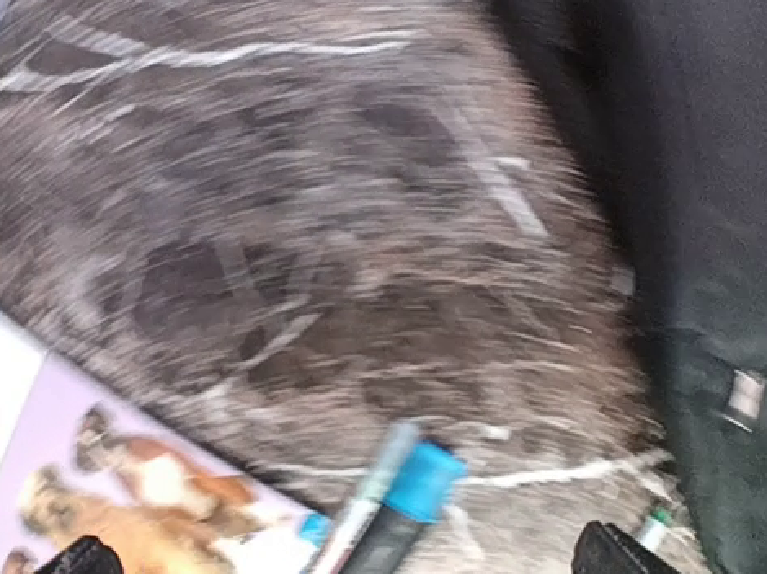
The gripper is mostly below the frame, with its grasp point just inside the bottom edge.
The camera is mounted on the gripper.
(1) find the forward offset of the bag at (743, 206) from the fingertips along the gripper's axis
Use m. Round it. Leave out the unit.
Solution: 0.14
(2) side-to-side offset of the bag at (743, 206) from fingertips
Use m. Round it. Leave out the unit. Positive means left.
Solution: -0.18
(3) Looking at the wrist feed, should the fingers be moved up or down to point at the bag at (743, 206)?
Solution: up
